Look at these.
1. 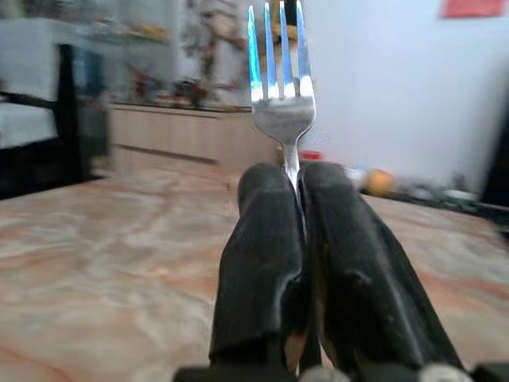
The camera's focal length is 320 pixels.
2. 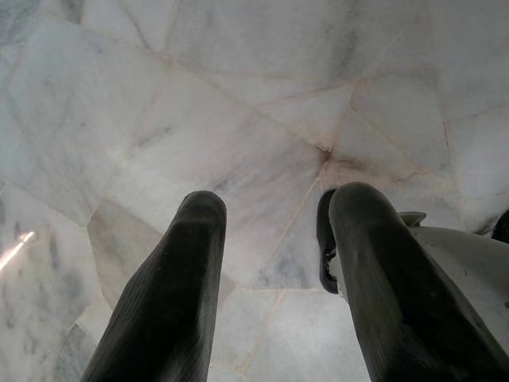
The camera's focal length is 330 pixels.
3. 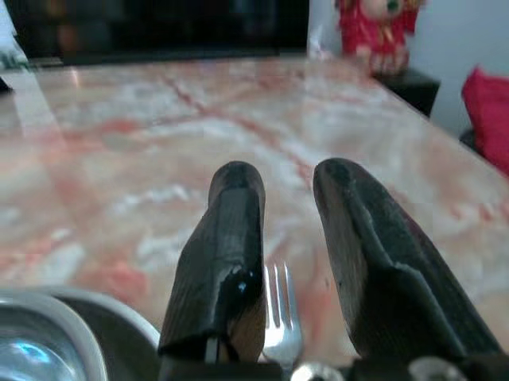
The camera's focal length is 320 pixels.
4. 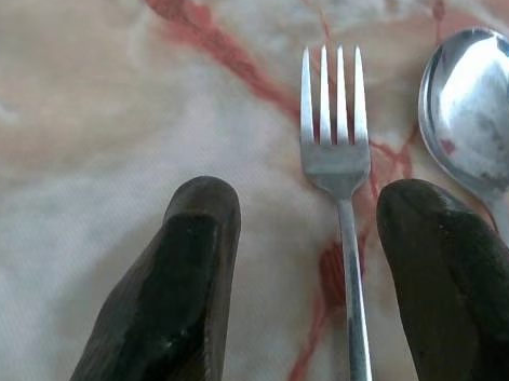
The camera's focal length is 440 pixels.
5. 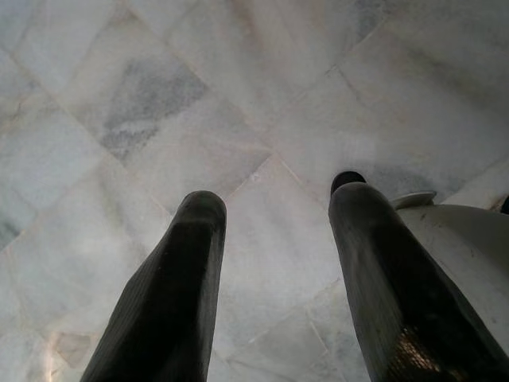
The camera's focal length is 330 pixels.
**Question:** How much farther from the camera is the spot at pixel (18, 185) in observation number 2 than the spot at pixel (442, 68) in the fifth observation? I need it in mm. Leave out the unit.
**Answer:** 150

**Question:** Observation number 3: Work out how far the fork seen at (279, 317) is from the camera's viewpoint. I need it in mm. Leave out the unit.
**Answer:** 189

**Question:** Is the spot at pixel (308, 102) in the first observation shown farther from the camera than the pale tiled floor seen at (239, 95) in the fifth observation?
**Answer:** No

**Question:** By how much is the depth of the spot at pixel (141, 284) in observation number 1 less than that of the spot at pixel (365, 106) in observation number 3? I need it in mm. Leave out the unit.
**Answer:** 91

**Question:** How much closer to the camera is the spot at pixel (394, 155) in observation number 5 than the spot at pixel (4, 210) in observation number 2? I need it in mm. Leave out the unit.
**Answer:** 136

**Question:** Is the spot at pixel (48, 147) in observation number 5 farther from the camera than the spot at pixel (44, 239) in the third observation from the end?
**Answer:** Yes

